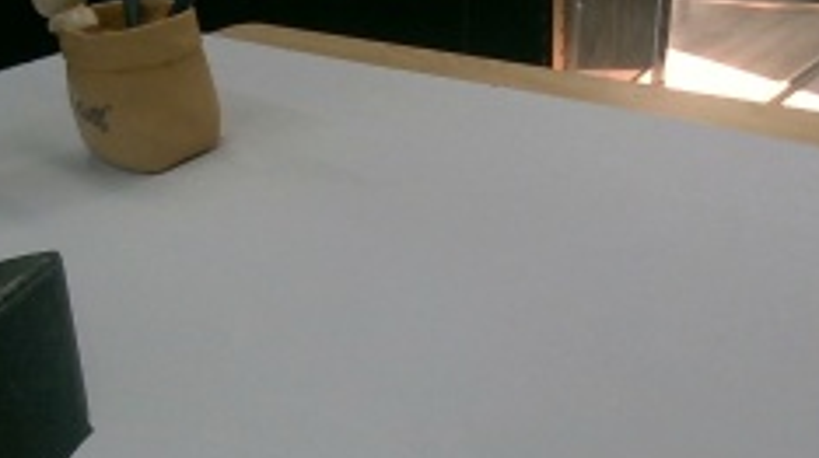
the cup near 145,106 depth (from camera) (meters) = 0.392
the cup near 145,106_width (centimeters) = 7.6
